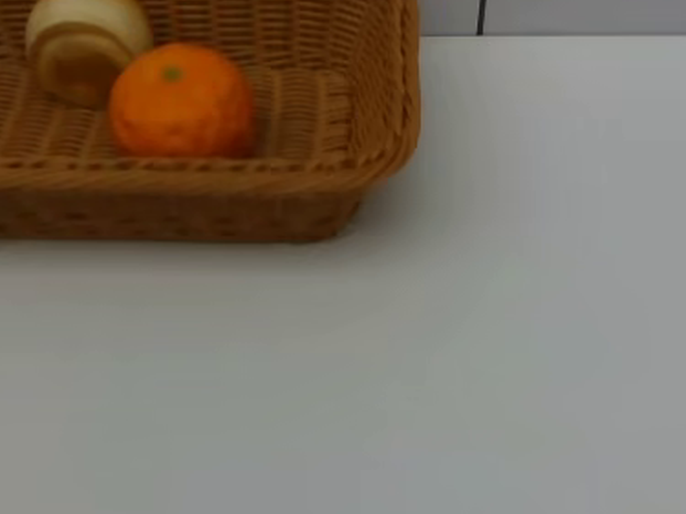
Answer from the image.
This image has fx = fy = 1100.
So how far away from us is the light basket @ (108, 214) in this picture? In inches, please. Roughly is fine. about 20 in
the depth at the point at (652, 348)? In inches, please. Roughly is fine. about 20 in
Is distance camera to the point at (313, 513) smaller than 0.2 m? no
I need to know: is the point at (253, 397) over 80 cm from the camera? no
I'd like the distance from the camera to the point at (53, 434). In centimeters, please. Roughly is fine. about 46 cm
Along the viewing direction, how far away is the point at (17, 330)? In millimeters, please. about 502 mm
